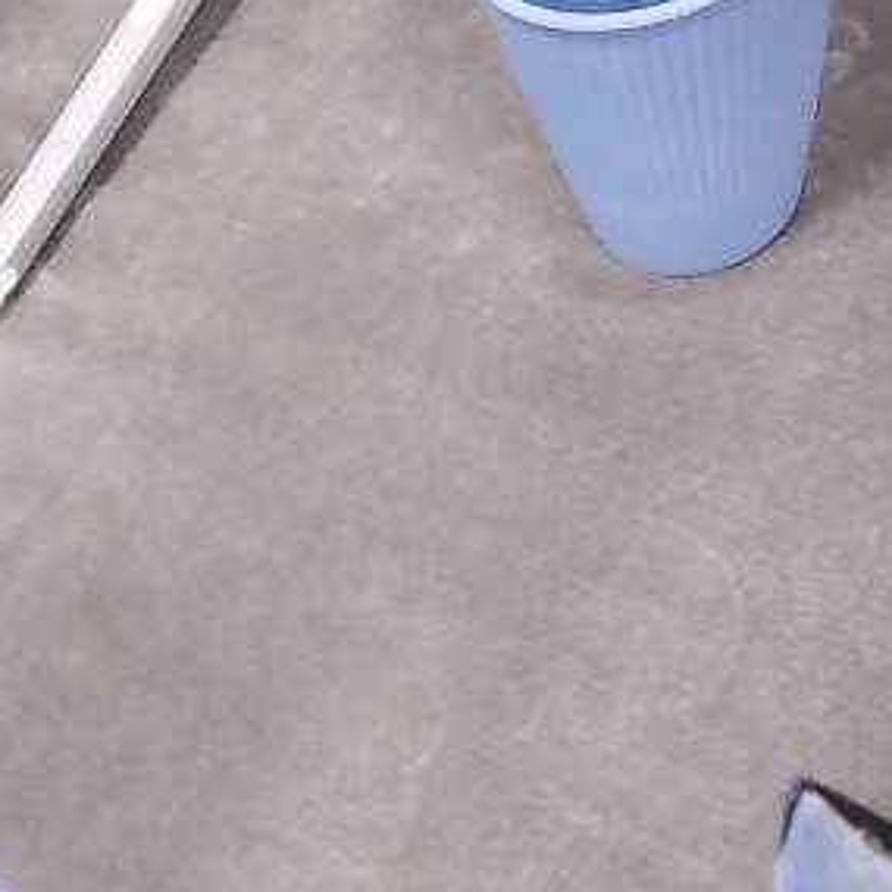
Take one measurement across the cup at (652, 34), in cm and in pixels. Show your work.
Real size ~ 7.4 cm
Endpoints: (496, 34), (830, 34)
Size in the image = 830 - 496 = 334 px
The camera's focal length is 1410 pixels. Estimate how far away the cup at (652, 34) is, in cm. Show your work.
Distance = focal length * real size / size in the image = 1410 * 7.4 / 334 = 31.2 cm
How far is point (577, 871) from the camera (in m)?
0.318
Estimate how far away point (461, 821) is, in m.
0.331
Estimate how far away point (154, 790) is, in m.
0.362
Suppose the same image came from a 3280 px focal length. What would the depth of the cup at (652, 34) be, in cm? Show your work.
Distance = focal length * real size / size in the image = 3280 * 7.4 / 334 = 72.7 cm
